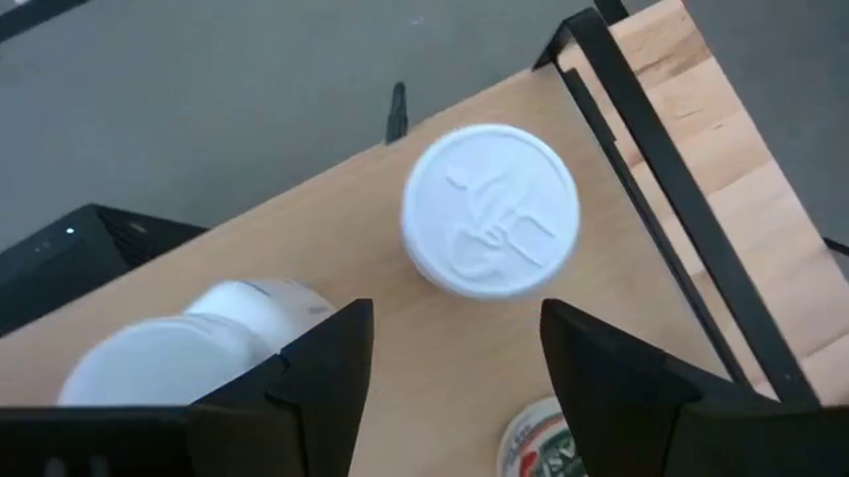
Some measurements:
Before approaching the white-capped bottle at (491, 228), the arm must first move 0.5 centimetres to the right and 2.5 centimetres up.
